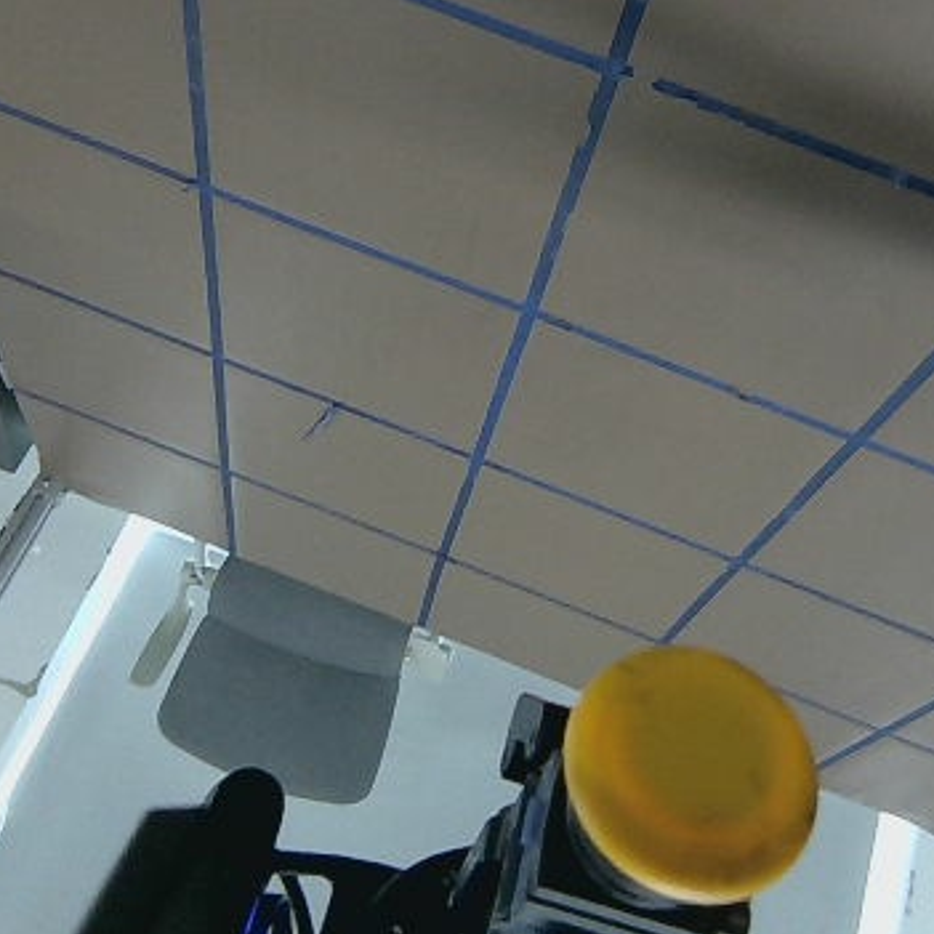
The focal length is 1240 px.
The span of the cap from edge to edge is 5 cm.
